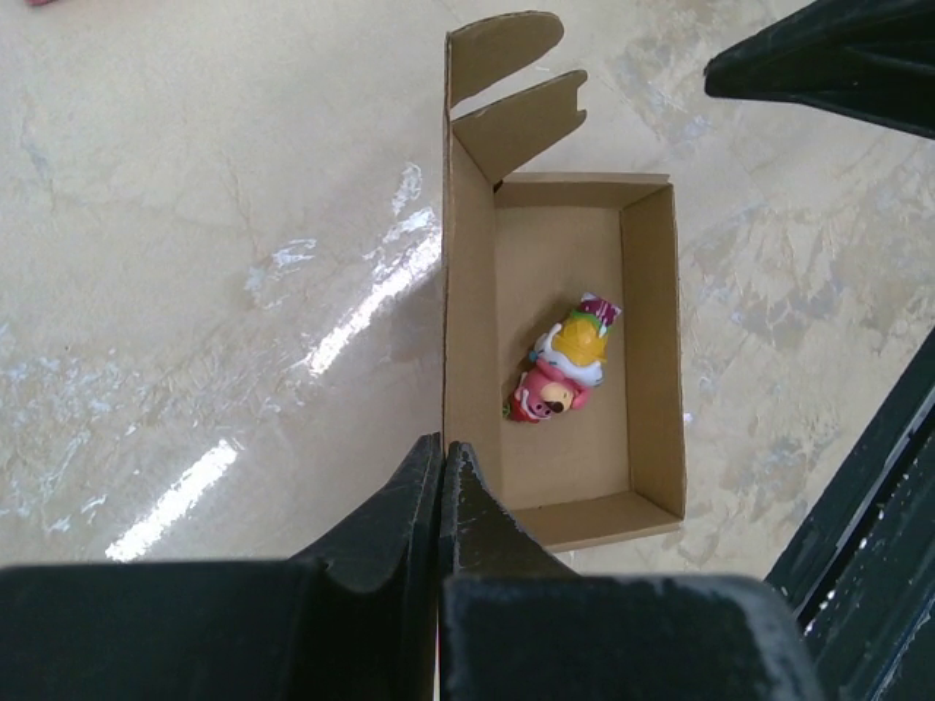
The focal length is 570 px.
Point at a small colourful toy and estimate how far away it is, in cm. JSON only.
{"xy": [570, 354], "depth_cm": 28.7}
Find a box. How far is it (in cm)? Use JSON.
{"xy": [592, 475], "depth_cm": 32.7}
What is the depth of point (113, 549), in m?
0.279
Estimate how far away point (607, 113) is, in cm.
36.3
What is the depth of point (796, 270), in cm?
38.4
